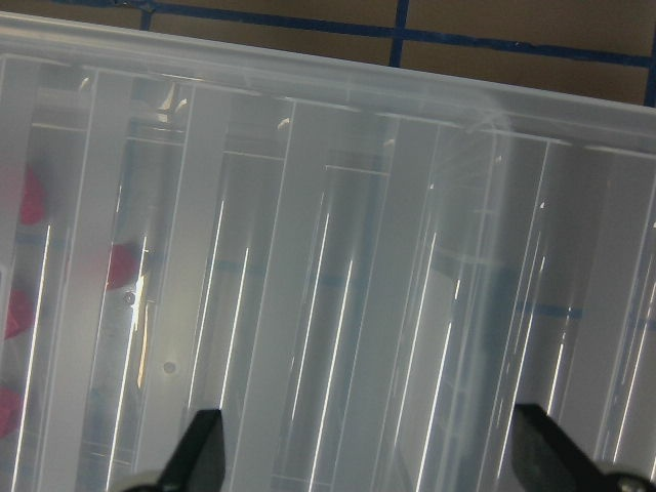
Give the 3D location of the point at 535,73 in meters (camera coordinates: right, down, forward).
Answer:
(0.190, -0.160, 0.441)

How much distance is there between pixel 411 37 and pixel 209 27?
0.634 feet

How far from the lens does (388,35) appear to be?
1.465 ft

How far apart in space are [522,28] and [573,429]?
381mm

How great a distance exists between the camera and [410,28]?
44.5 centimetres

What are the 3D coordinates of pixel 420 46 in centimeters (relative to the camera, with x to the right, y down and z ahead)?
(8.5, -18.7, 44.6)

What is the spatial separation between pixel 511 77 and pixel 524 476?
15.54 inches

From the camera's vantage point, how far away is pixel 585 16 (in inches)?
17.11

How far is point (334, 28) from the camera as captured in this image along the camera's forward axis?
45.0cm

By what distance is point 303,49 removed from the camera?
0.45 meters

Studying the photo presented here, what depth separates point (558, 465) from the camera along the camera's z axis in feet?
0.38

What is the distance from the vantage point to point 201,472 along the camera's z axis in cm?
12.2

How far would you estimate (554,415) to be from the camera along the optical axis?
45.3 cm

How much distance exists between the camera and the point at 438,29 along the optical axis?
443 mm

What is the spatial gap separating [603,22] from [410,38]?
0.18 m

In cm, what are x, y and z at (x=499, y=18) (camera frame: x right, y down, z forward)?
(15.7, -21.0, 43.9)
